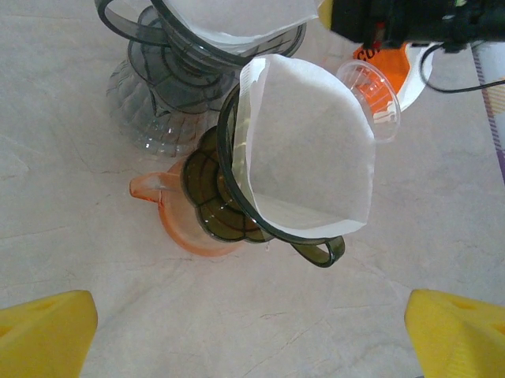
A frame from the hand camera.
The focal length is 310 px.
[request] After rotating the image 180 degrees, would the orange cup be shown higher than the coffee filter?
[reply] Yes.
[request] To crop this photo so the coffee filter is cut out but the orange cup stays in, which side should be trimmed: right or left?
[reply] Right.
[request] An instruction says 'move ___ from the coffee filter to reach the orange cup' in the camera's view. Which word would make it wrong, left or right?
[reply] Right.
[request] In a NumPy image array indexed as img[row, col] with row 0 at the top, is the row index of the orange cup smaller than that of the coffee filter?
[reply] No.
